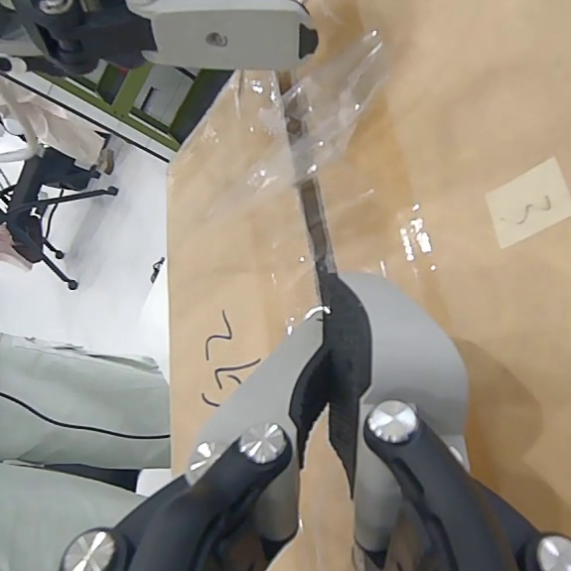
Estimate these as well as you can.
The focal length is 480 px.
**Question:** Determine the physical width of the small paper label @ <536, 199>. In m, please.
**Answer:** 0.020 m.

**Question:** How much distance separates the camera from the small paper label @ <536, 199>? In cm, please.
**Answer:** 12.3 cm.

